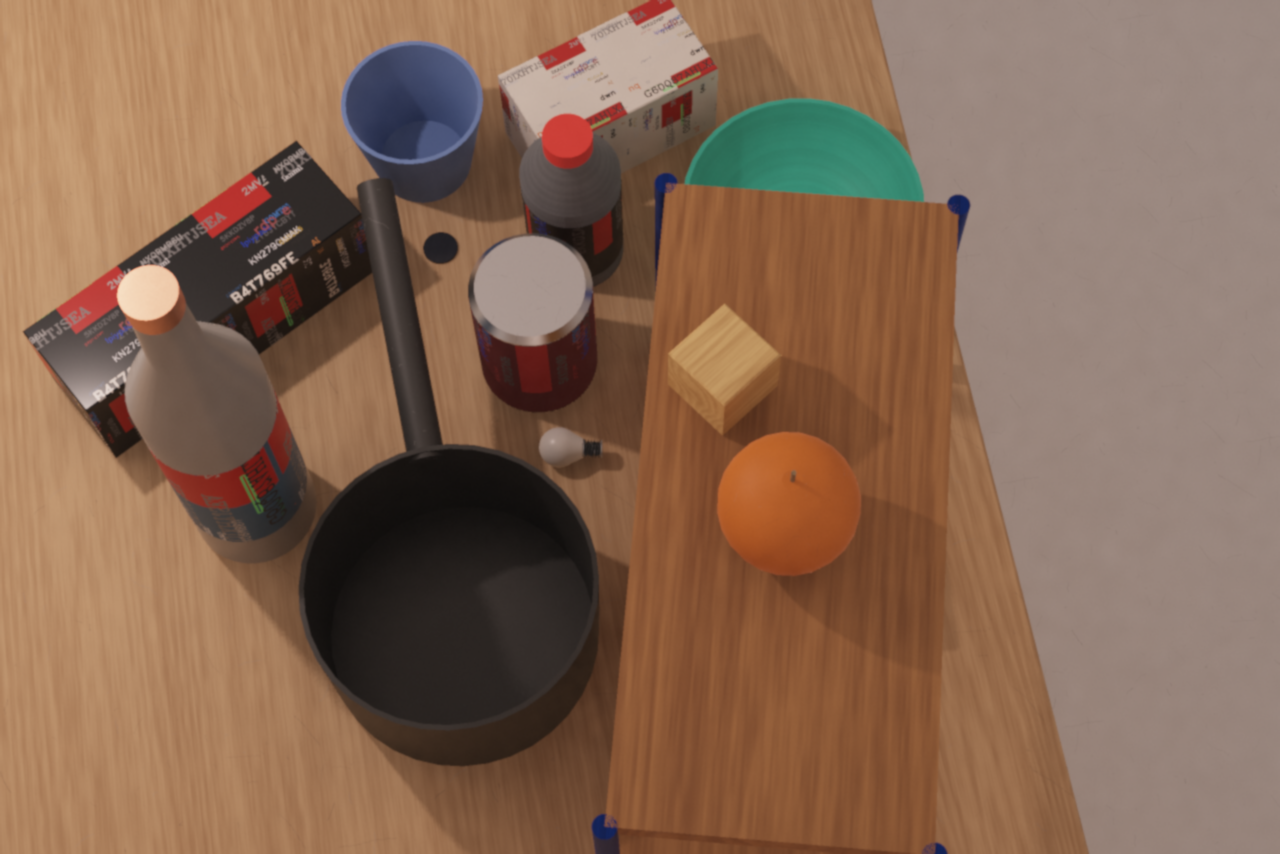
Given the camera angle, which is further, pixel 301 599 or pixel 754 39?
pixel 754 39

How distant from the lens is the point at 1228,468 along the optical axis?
2.030 m

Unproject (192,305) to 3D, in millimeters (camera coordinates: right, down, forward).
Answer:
(-271, -74, 1299)

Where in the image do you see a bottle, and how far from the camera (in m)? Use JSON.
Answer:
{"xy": [575, 192], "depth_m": 1.284}

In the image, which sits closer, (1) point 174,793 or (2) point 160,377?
(2) point 160,377

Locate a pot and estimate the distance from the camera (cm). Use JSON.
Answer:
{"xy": [447, 569], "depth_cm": 131.1}

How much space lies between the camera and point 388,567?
1312 mm

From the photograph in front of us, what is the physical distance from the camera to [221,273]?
51.47 inches

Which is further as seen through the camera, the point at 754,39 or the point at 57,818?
the point at 754,39

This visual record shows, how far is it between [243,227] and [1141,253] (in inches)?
42.85

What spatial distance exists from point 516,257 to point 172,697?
0.335m

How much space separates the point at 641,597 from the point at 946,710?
0.282 metres

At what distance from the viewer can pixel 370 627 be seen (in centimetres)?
129.7

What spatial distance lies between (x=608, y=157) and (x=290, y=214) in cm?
20.1

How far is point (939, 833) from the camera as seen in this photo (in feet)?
4.102

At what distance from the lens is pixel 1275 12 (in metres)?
2.222

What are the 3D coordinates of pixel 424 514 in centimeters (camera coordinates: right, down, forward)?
(-13.3, 5.4, 132.4)

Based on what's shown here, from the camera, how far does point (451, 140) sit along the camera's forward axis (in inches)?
56.11

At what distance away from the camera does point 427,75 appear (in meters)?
1.394
